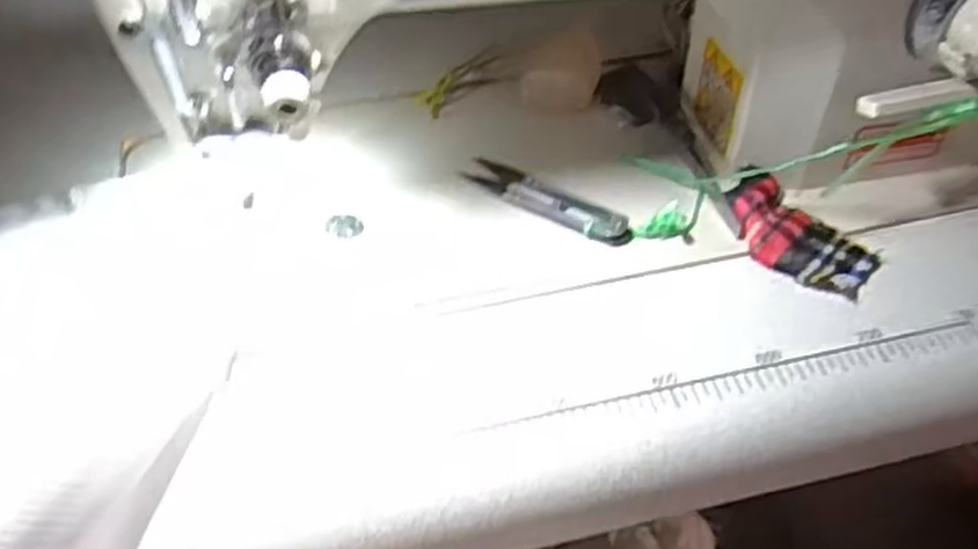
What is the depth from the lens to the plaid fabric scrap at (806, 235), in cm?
45.3
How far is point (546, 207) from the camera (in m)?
0.47
